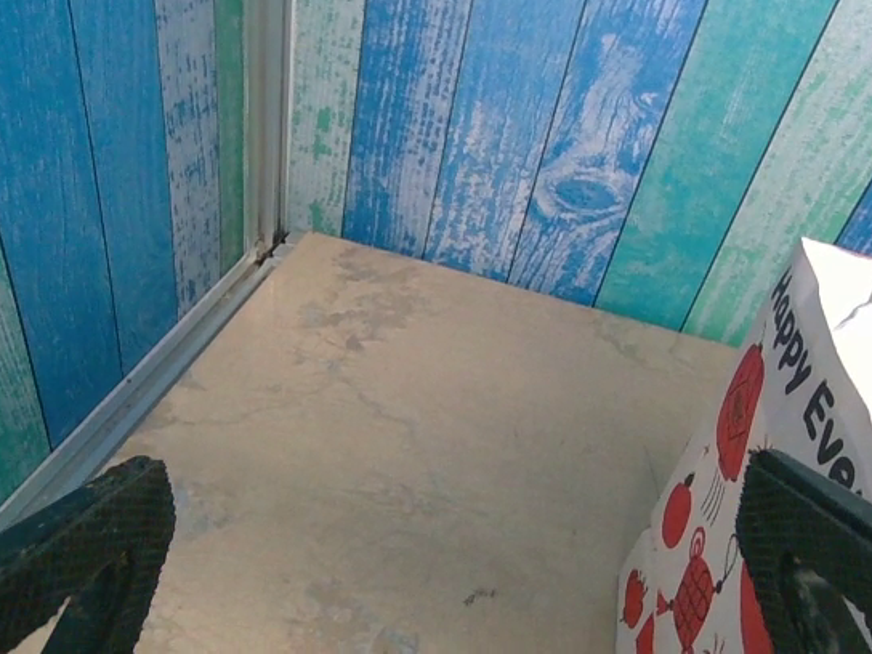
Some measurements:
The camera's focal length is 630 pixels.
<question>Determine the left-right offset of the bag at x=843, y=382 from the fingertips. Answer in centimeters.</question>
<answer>11.9 cm right</answer>
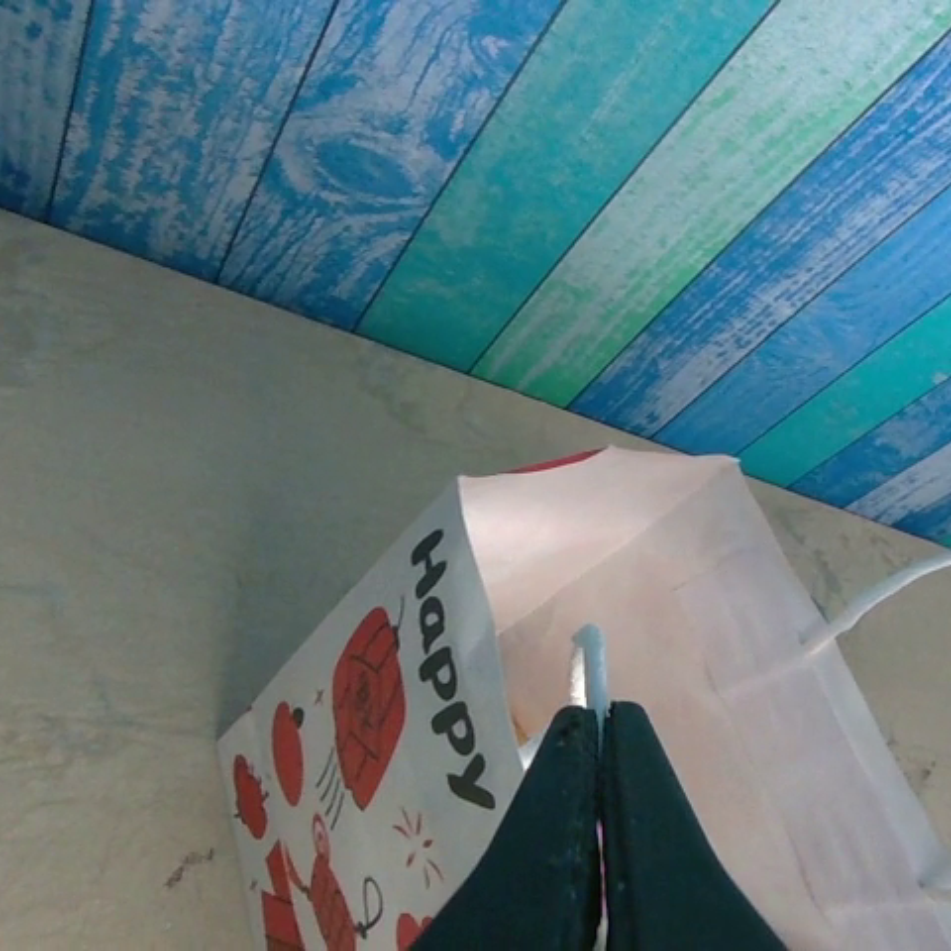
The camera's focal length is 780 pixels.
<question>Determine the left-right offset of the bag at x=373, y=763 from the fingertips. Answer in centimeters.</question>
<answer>6.2 cm left</answer>
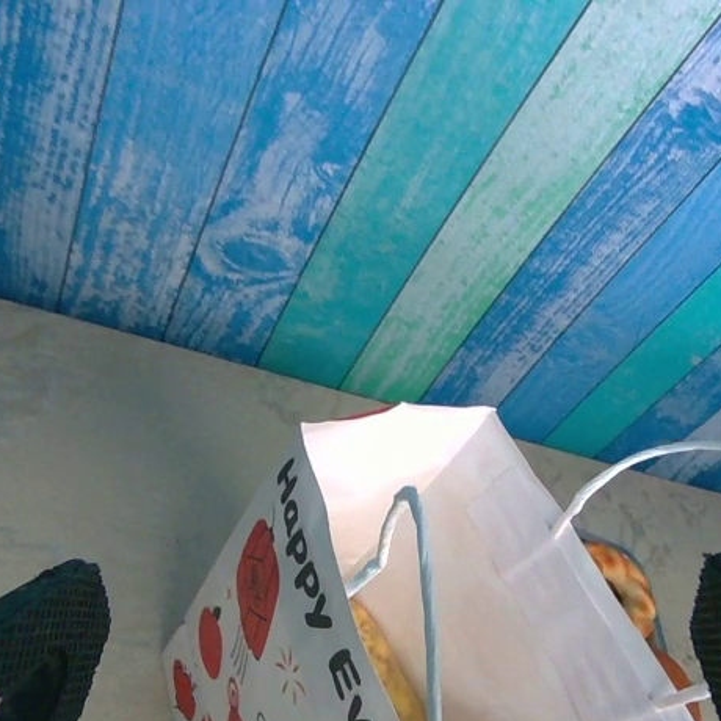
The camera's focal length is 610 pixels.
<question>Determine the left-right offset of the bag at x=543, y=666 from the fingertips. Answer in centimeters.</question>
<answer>6.9 cm right</answer>
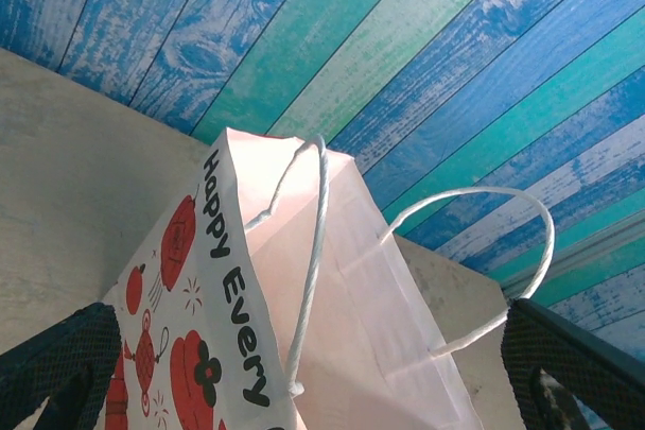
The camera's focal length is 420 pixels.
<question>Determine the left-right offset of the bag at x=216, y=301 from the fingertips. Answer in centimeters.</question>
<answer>4.7 cm left</answer>
